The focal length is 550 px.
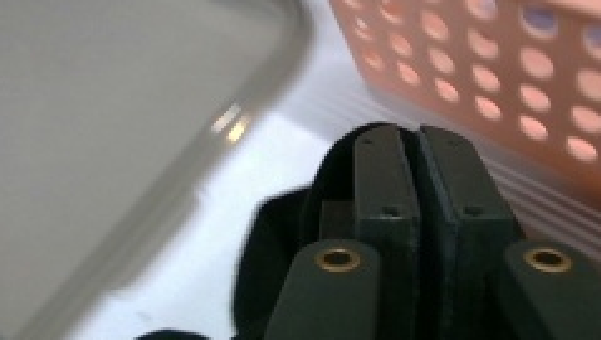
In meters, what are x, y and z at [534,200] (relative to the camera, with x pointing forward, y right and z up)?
(0.166, 0.074, -0.010)

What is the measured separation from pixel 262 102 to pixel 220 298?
0.078m

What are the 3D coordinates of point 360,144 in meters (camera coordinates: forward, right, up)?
(0.104, 0.012, 0.005)

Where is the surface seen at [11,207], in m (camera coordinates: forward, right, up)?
(0.231, -0.114, -0.014)

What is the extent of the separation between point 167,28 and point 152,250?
11.1 centimetres

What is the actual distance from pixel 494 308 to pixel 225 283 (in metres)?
0.121

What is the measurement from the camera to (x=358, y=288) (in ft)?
0.218

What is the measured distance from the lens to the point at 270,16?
0.243 meters

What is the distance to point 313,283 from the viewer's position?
0.068 metres

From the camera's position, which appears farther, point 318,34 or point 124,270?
point 318,34

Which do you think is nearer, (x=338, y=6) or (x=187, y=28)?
(x=338, y=6)

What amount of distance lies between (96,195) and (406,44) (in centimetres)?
13.4

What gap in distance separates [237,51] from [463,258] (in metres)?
0.180

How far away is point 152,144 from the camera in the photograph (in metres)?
0.226

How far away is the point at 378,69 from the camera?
7.41 inches

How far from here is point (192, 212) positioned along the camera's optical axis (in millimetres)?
203

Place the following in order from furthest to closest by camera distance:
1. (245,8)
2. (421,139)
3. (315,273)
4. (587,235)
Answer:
(245,8)
(587,235)
(421,139)
(315,273)

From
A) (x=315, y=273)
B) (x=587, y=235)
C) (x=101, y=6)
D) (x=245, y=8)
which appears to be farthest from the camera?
(x=101, y=6)

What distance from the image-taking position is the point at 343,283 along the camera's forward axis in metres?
0.068

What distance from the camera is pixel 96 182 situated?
0.736 ft

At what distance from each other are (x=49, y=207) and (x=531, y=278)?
0.666 feet

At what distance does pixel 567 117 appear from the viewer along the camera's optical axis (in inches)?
5.40
